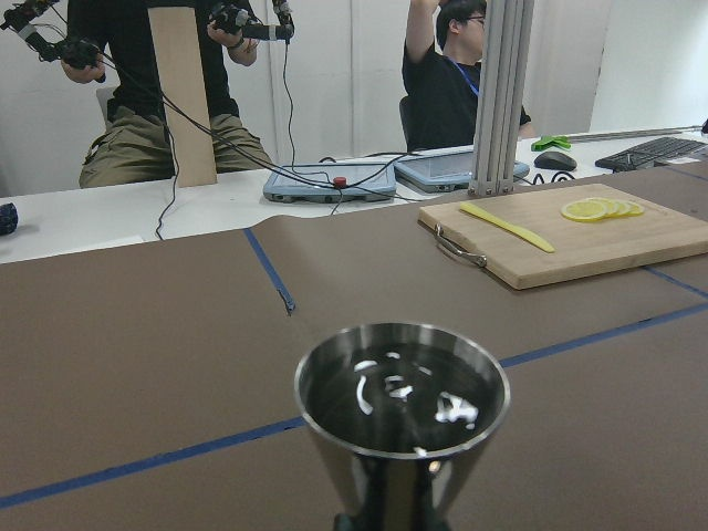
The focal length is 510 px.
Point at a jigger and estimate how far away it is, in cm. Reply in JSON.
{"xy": [402, 401], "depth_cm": 20.5}
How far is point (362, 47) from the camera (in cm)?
260.0
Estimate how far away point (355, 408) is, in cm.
20.3
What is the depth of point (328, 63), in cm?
256.7
